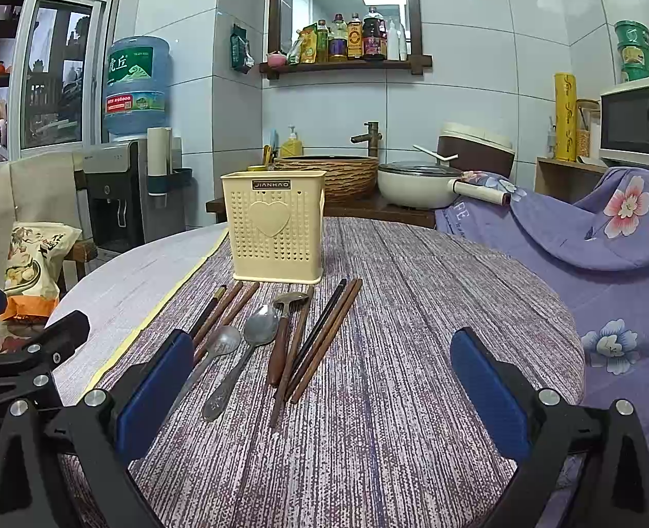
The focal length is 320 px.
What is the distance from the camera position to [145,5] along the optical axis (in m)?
0.919

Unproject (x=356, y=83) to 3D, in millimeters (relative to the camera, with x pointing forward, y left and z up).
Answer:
(1216, -144, 781)

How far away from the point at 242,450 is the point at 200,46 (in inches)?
50.68

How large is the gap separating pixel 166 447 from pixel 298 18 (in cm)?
162.8

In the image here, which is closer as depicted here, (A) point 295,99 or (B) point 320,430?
(B) point 320,430

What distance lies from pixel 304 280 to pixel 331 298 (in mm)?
67

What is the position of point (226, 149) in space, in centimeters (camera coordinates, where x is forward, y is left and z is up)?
(115.8, 39.3, 45.0)

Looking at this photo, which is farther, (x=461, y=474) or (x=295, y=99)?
(x=295, y=99)

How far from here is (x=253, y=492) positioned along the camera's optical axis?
158 mm

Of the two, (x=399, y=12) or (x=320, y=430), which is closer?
(x=320, y=430)

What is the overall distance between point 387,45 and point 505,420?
1.357 m

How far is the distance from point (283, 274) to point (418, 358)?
9.36 inches

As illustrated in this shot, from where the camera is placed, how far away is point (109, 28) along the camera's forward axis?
846 mm

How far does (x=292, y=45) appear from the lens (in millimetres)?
1246

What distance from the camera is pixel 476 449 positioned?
0.180m

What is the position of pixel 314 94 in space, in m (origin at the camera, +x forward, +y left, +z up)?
(1.283, 0.044, 0.758)

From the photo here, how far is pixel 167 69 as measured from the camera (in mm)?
976

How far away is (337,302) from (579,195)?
3.889 feet

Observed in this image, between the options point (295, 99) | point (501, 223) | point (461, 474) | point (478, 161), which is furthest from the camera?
point (295, 99)

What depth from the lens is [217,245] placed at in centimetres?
60.7

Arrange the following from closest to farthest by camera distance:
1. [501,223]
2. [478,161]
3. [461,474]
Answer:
[461,474]
[501,223]
[478,161]

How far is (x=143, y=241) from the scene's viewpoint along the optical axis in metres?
1.008

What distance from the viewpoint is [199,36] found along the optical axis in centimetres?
92.3
